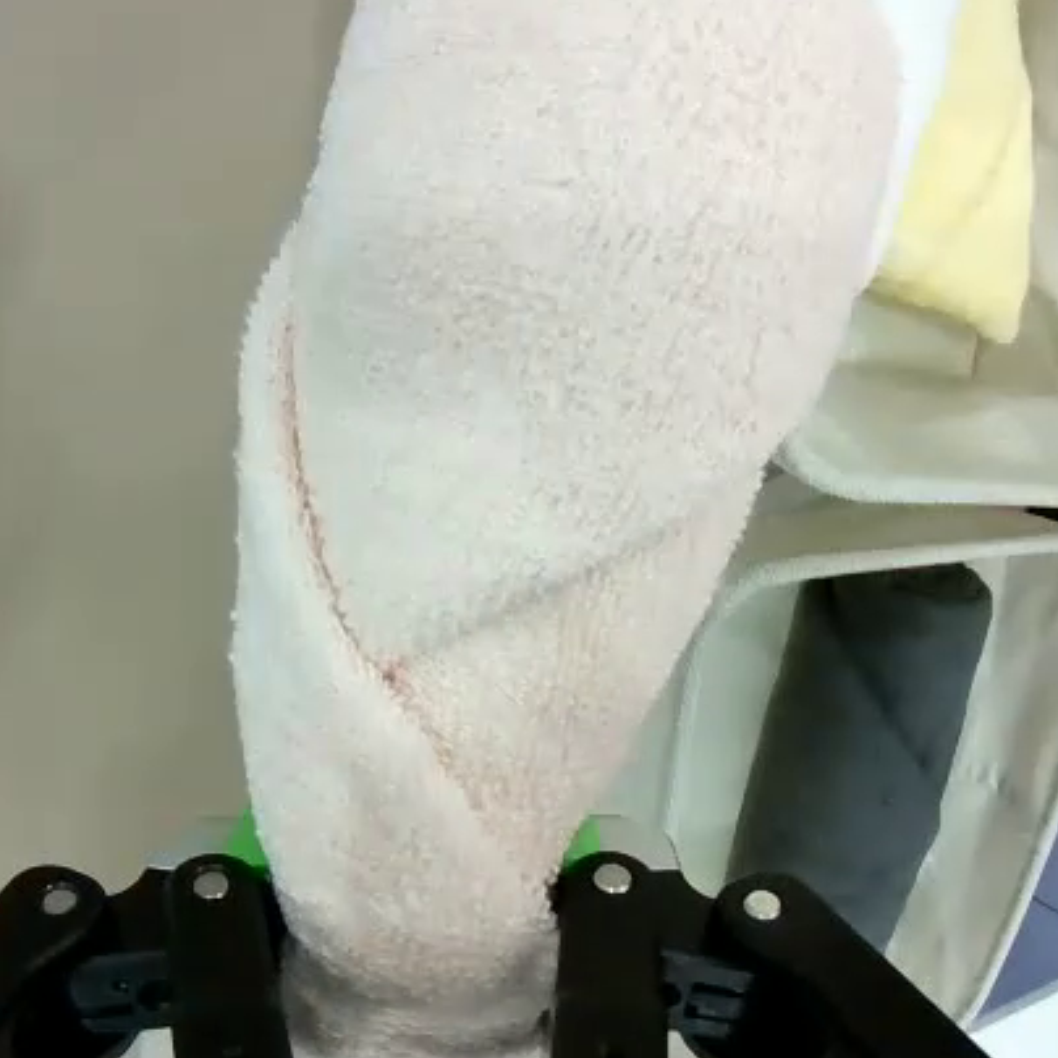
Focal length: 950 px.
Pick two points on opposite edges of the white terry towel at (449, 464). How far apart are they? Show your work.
Real size ≈ 5.8 cm
Endpoints: (242, 393), (722, 558)
Size in the image = √((722 - 242)² + (558 - 393)²) = 508 px
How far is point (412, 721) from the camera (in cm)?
10.2
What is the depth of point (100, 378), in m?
0.32
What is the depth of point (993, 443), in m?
0.31
